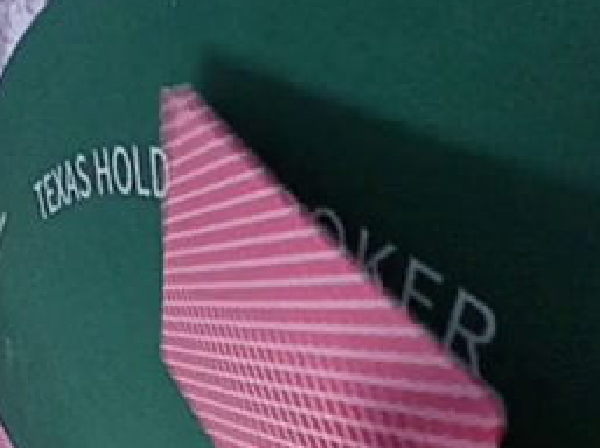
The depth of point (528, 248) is 0.092 m.
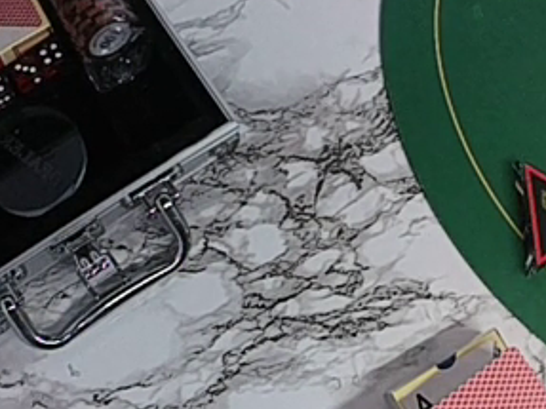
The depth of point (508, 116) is 0.374 m.
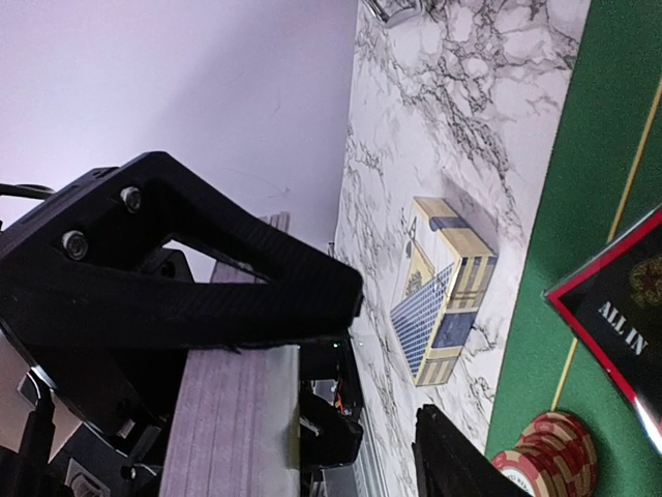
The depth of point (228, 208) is 0.086 m.
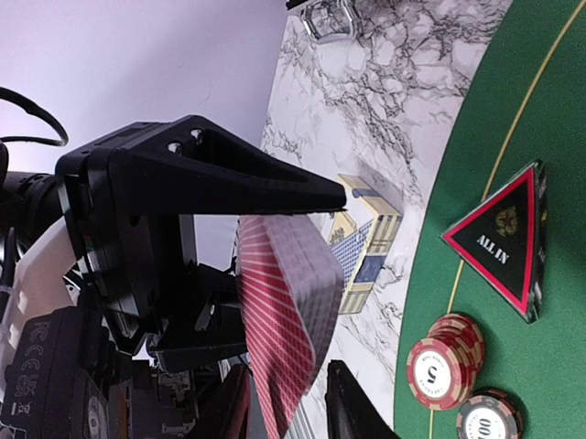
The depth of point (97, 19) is 0.372 m.
